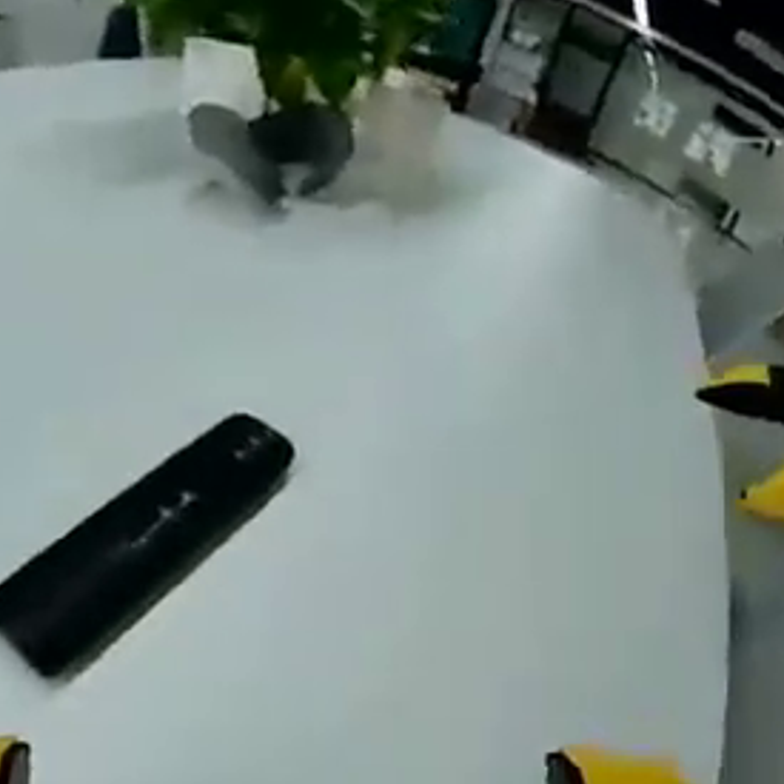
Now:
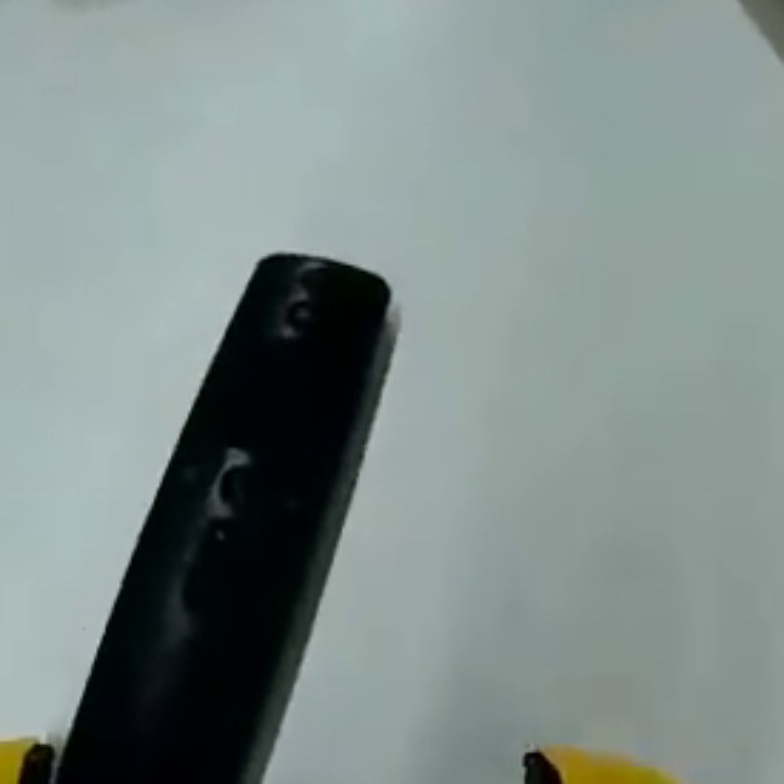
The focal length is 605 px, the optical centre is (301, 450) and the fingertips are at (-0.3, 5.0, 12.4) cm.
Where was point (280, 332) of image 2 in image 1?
[233, 451]
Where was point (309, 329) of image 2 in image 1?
[248, 457]
